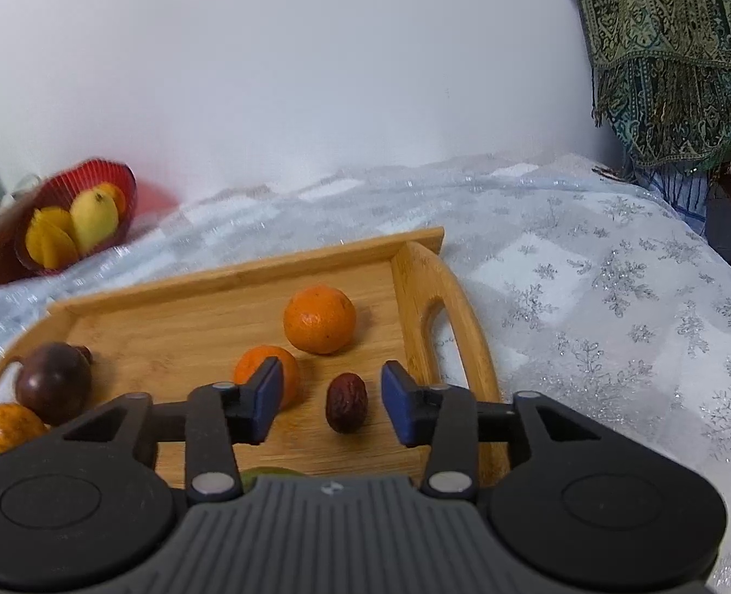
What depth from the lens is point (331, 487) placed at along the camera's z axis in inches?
2.29

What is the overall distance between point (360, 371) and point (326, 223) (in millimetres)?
216

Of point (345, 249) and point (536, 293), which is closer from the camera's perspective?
point (536, 293)

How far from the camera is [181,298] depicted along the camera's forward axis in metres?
0.32

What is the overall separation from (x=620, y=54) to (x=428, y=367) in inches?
18.97

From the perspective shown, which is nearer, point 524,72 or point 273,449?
point 273,449

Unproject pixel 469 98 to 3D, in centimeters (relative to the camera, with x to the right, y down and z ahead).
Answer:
(15.8, -28.7, 53.0)

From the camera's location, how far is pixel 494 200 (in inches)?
15.29

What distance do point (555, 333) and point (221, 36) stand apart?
56.5 cm

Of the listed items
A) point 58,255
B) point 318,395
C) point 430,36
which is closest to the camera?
point 318,395

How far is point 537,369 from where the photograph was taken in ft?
0.70

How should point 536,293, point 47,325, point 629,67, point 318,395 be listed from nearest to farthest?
point 318,395, point 536,293, point 47,325, point 629,67

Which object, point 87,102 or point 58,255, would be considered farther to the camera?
point 87,102

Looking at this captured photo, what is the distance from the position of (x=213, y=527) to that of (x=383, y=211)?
1.236 ft

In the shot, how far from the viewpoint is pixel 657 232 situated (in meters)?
0.30

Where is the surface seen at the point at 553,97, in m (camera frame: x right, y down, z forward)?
(0.295, -0.298, 0.519)

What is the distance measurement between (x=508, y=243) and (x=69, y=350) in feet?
1.14

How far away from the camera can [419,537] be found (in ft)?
0.16

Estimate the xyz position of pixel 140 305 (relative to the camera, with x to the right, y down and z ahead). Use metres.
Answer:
(-0.197, 0.010, 0.319)

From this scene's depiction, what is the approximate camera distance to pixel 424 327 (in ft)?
0.76

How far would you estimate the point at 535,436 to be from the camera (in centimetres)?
7.3

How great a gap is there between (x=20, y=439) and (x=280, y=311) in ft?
0.66

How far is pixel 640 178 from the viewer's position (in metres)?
0.41
